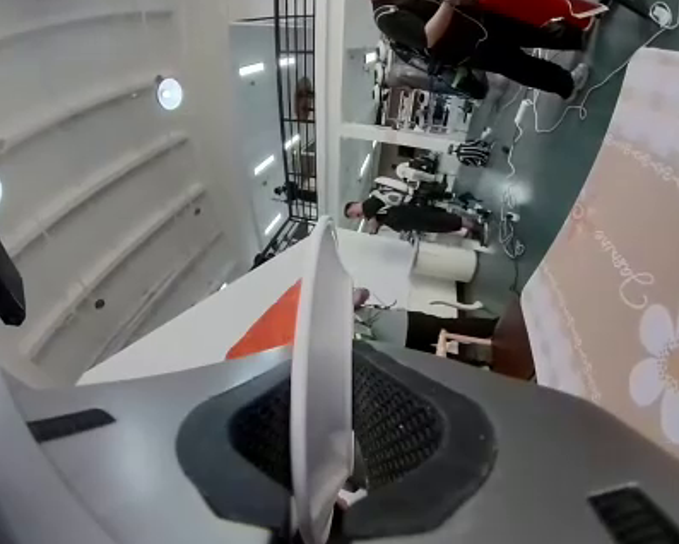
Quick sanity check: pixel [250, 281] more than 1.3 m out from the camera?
Yes.
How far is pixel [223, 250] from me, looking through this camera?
Along the camera's viewing axis, pixel [223, 250] is 7.55 m out.
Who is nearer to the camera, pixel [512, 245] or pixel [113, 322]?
For pixel [512, 245] versus pixel [113, 322], closer to the camera is pixel [512, 245].
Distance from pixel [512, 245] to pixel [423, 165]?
The distance from pixel [423, 165] to pixel [512, 245] is 6.13 m.
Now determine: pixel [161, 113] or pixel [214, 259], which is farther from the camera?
Comparing how far pixel [161, 113] and pixel [214, 259] are from the camera, the farther is pixel [214, 259].
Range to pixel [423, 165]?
The camera's distance to pixel [423, 165] comes out to 7.13 m.
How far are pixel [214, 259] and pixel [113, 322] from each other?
The straight-line distance between pixel [214, 259] and pixel [113, 322] is 3.27 m.
